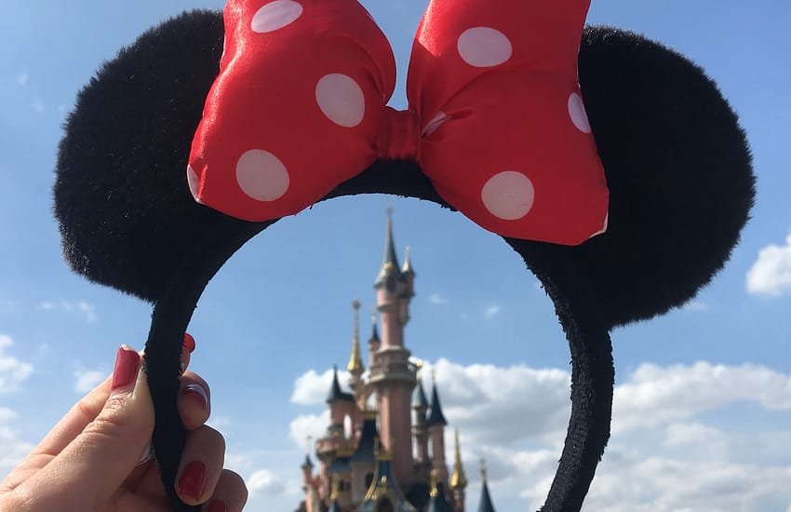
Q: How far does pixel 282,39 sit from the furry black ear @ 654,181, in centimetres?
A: Around 13.4 centimeters.
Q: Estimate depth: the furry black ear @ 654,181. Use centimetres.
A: Around 35.7 centimeters.
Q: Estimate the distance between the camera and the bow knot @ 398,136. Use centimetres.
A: Around 35.2 centimeters.
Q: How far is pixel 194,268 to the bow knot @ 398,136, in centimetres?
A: Around 8.2 centimeters.
